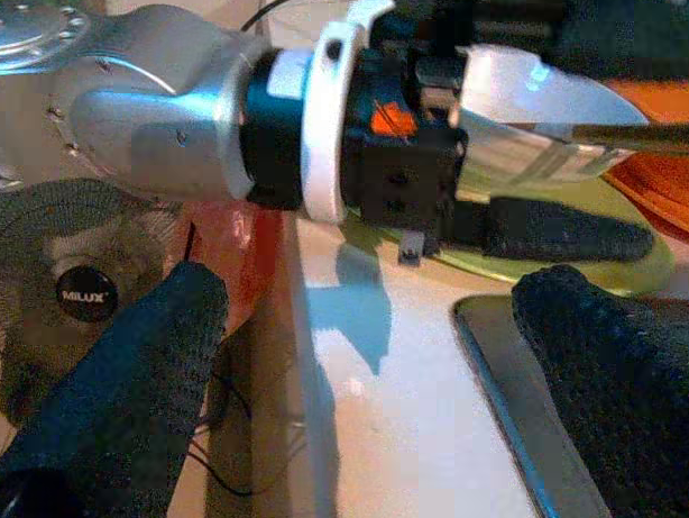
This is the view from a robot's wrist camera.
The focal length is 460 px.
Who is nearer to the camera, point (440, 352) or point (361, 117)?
point (361, 117)
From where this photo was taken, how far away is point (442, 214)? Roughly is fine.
14 centimetres
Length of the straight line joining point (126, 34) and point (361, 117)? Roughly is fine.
8 centimetres
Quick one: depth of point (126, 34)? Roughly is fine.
14 centimetres
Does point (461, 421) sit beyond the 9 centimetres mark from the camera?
yes
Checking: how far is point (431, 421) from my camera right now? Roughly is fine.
16 centimetres
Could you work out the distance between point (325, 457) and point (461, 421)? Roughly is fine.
5 centimetres
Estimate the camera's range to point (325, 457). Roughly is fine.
15 centimetres
